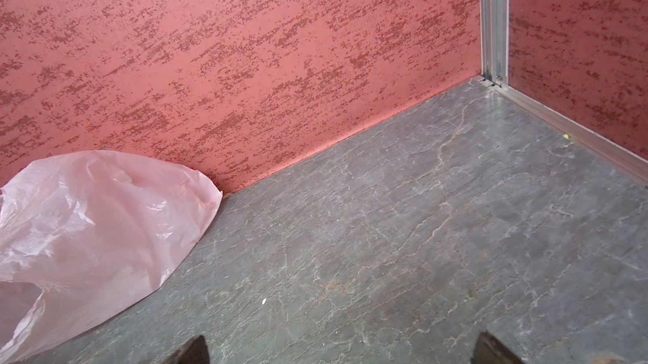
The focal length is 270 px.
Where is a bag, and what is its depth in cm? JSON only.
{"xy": [61, 247], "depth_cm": 33.1}
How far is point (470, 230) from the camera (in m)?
0.322
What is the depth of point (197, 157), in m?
0.566
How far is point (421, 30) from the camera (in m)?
0.494
